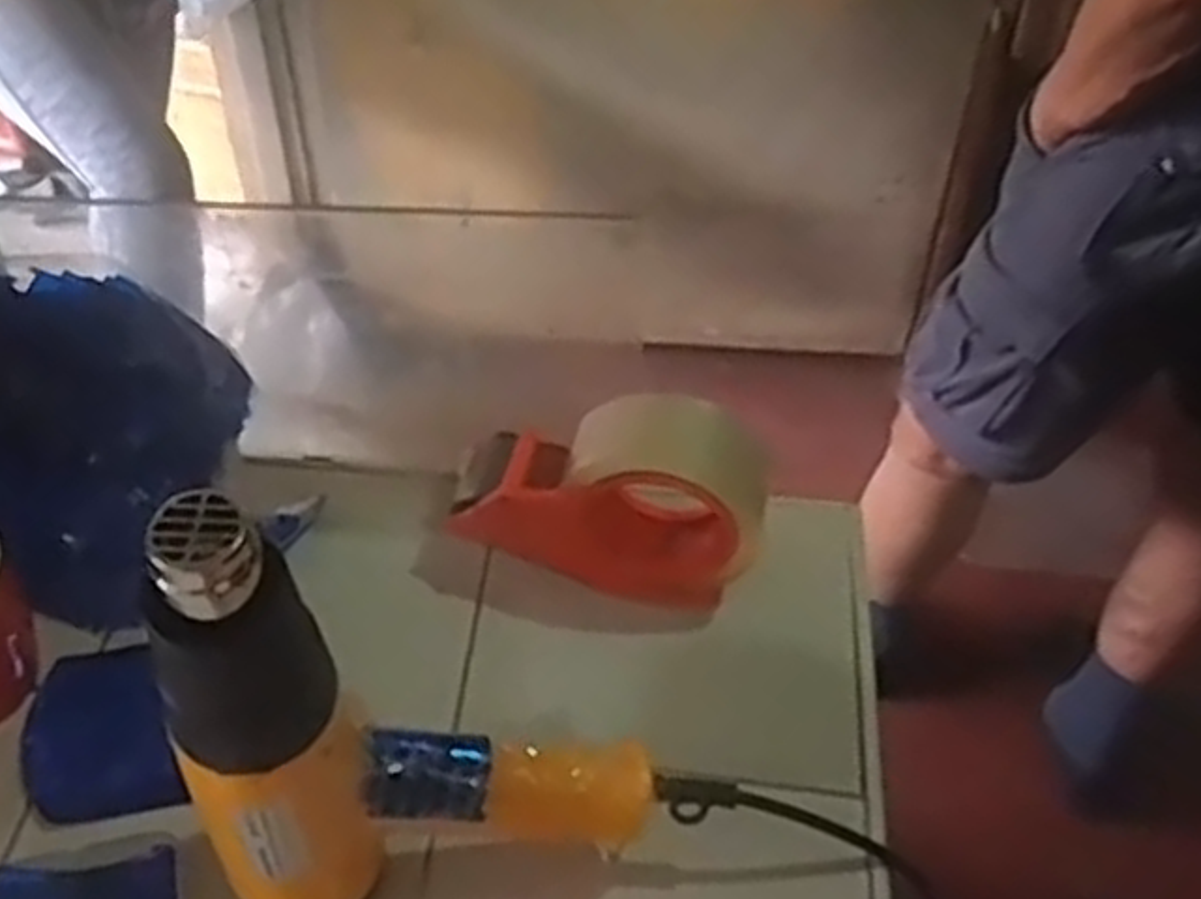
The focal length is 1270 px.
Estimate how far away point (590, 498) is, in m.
0.655
